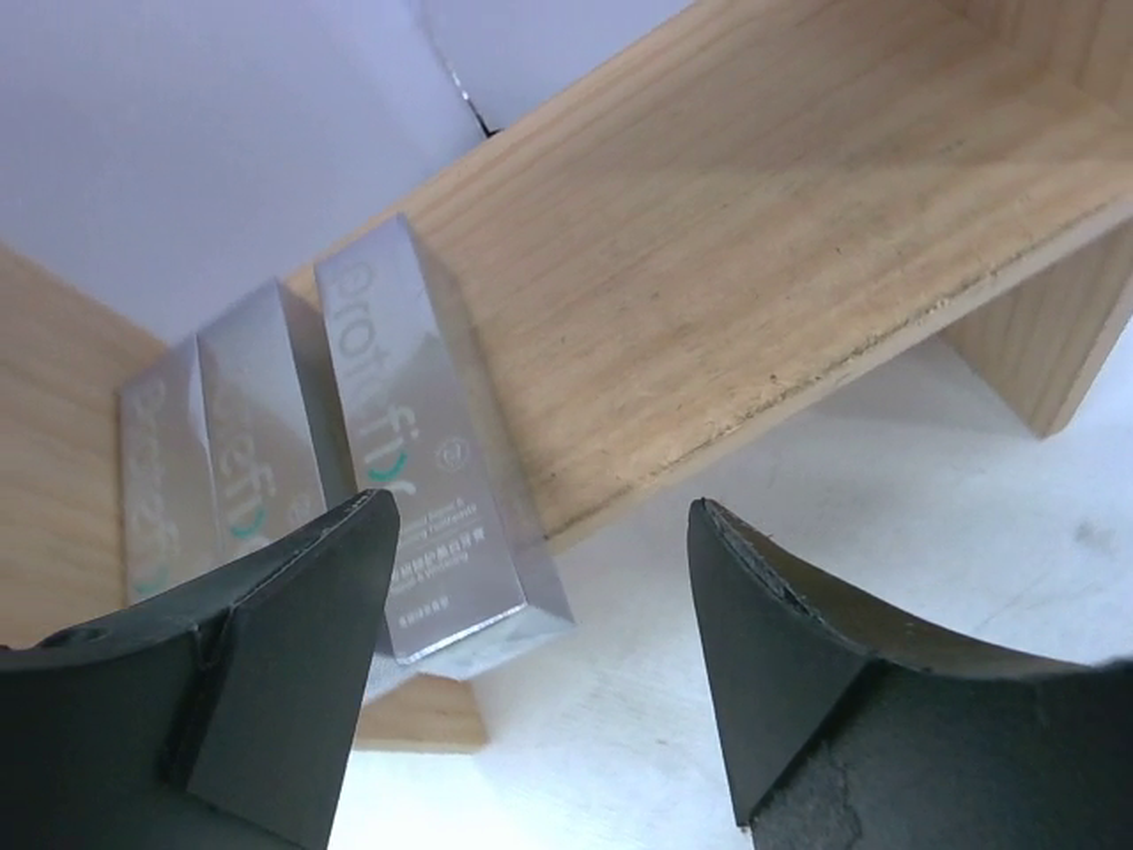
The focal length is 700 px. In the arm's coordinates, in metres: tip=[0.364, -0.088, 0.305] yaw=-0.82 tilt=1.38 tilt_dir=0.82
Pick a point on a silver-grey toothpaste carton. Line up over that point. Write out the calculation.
Silver-grey toothpaste carton: at (280, 468)
Going straight down, the gripper lands at: (636, 601)
Offset right in the image: about -0.116 m
Offset up in the image: about 0.046 m
Image right, in the arm's axes = (cos(yaw), sin(yaw)) = (cos(-0.82), sin(-0.82)) = (0.682, -0.731)
Image up, in the arm's axes = (-sin(yaw), cos(yaw)) = (0.731, 0.682)
Move = offset right * image right + offset up * image up = -0.116 * (0.682, -0.731) + 0.046 * (0.731, 0.682) = (-0.045, 0.116) m
Goal = tip + move = (0.364, -0.088) + (-0.045, 0.116) = (0.319, 0.028) m
Length of the move = sqrt((-0.045)^2 + 0.116^2) = 0.124 m
Lined up already (within 0.02 m)? 0.124 >= 0.02, so no
